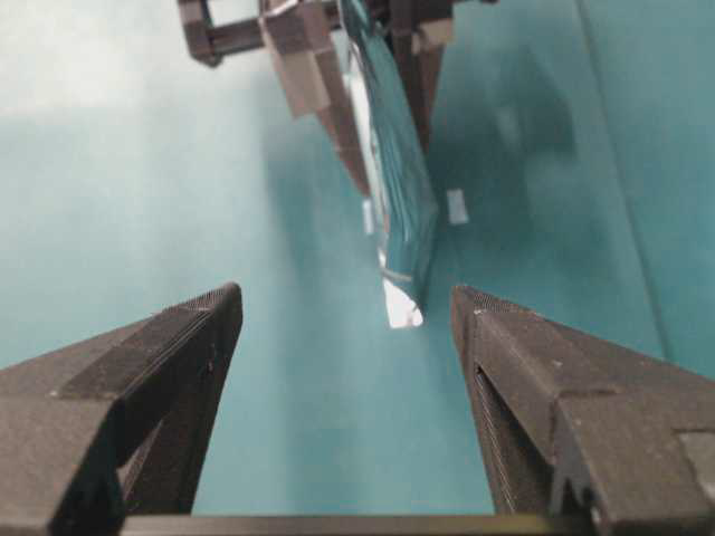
How far would I have to move to get from point (297, 236) to the tiny white marker @ (457, 206) in a straight line?
(a) 4.9 inches
(b) 7.1 inches
(c) 3.4 inches
(d) 2.4 inches
Answer: c
Work out how far the tiny white marker @ (457, 206) is from the camera's viewpoint.
(a) 15.2 inches
(b) 9.2 inches
(c) 25.1 inches
Answer: a
Calculate the distance from point (311, 208) to point (671, 102).
(a) 3.0 inches
(b) 7.9 inches
(c) 1.9 inches
(d) 4.9 inches
Answer: b
Checking: how far is point (143, 184) from my camera right now?
(a) 4.8 inches
(b) 15.9 inches
(c) 8.8 inches
(d) 28.9 inches
Answer: b
Measure how far point (285, 153) and point (143, 184) are from each other.
(a) 2.1 inches
(b) 3.2 inches
(c) 1.4 inches
(d) 4.8 inches
Answer: b
Give the depth of point (285, 236) relative to the camera.
(a) 5.1 inches
(b) 8.8 inches
(c) 15.3 inches
Answer: c
Estimate the camera's range to point (285, 153).
(a) 10.4 inches
(b) 15.8 inches
Answer: b
Along the viewing direction, how far away is point (297, 236)?
(a) 30.5 inches
(b) 21.6 inches
(c) 15.3 inches
(d) 10.8 inches
Answer: c
